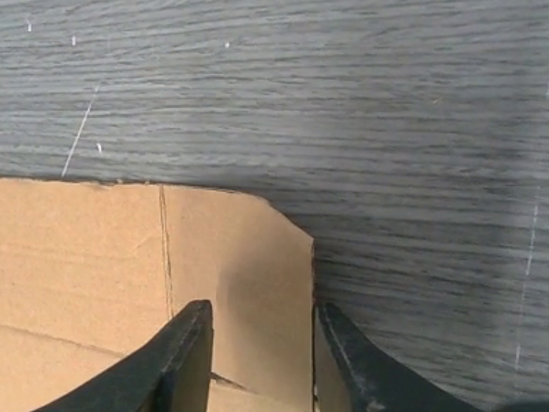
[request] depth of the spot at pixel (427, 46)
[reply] 0.131 m
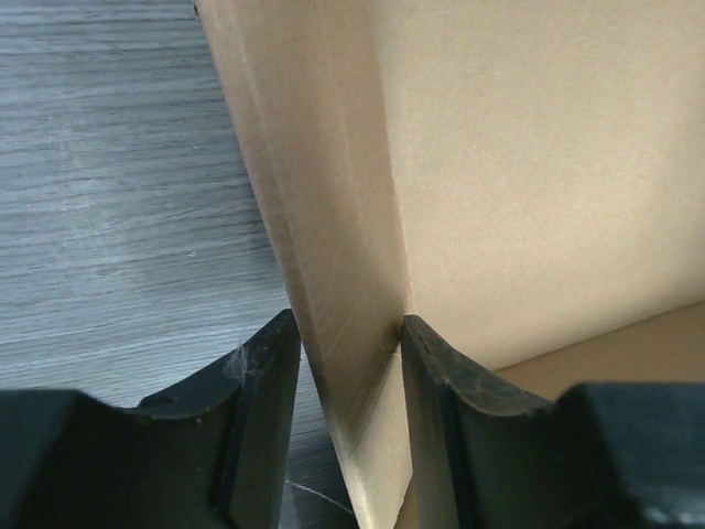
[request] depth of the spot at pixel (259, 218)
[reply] 0.145 m
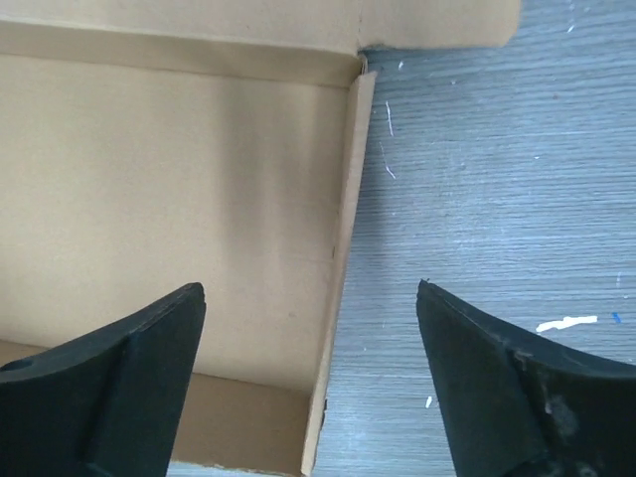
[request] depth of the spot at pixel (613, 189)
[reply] 0.193 m
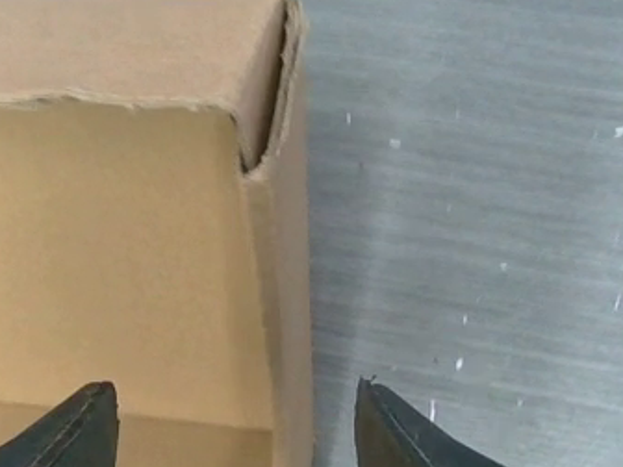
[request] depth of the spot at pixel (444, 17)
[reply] 0.308 m
